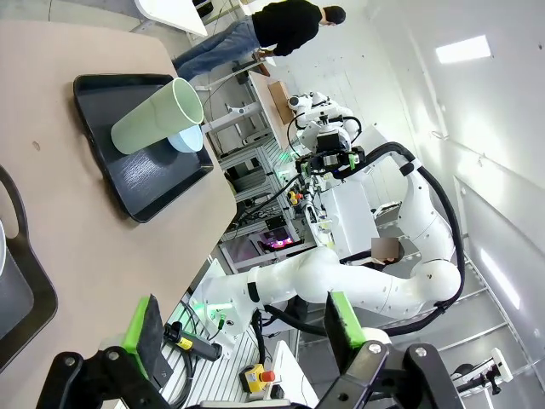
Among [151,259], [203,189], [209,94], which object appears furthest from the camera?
[209,94]

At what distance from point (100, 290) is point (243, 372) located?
27.17 inches

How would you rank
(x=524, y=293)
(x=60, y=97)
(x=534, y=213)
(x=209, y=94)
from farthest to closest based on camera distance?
(x=209, y=94) > (x=524, y=293) > (x=534, y=213) > (x=60, y=97)

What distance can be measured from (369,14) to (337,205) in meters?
3.571

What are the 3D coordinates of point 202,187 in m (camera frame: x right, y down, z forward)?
(-0.168, -0.061, 0.797)

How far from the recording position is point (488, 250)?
3.084 m

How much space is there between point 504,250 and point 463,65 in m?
2.019

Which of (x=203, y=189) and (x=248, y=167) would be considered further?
(x=248, y=167)

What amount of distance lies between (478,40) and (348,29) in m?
2.709

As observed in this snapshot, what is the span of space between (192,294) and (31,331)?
0.598m

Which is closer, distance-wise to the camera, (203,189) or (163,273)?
(163,273)

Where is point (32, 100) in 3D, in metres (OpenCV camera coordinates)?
(-0.352, -0.166, 0.350)

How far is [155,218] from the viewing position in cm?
57.4

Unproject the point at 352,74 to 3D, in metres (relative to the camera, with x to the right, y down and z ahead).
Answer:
(1.397, -2.201, 4.524)

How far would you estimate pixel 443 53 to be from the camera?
2.693 m

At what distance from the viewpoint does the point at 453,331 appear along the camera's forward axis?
294.2 cm

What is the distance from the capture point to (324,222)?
2.547m

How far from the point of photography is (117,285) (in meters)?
0.431

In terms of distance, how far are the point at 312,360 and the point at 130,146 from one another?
141.03 inches

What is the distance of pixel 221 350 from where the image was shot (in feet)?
2.567

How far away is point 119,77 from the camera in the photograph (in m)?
0.541

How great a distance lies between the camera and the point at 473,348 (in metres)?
2.594
